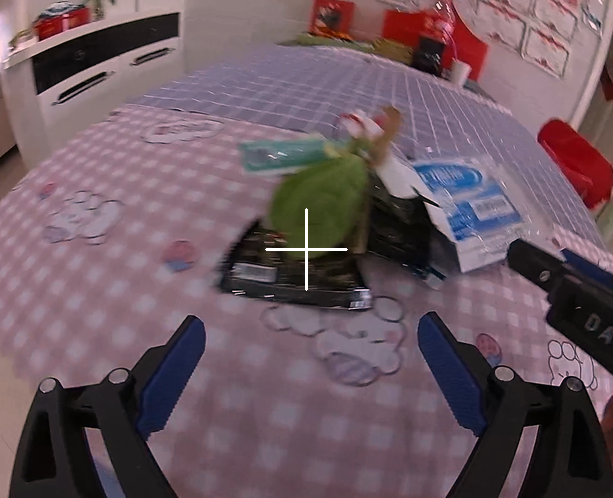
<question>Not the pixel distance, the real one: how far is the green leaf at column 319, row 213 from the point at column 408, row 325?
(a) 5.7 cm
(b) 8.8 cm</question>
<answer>(b) 8.8 cm</answer>
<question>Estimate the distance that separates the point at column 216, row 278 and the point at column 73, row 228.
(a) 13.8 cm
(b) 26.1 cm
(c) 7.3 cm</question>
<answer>(a) 13.8 cm</answer>
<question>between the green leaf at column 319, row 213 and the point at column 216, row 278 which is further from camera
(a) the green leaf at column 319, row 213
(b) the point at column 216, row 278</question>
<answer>(b) the point at column 216, row 278</answer>
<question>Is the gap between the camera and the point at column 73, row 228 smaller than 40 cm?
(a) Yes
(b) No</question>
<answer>(a) Yes</answer>
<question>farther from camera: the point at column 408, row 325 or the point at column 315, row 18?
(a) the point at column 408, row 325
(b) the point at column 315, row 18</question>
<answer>(b) the point at column 315, row 18</answer>
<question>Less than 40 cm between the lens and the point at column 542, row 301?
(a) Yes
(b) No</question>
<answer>(a) Yes</answer>
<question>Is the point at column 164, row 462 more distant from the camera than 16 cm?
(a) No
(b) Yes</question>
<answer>(a) No</answer>
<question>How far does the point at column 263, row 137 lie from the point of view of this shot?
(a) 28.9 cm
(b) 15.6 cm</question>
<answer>(a) 28.9 cm</answer>
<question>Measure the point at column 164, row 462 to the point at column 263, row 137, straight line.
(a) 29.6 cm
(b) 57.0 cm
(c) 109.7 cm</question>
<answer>(a) 29.6 cm</answer>
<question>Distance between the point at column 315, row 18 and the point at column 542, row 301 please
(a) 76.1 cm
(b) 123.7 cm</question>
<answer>(b) 123.7 cm</answer>
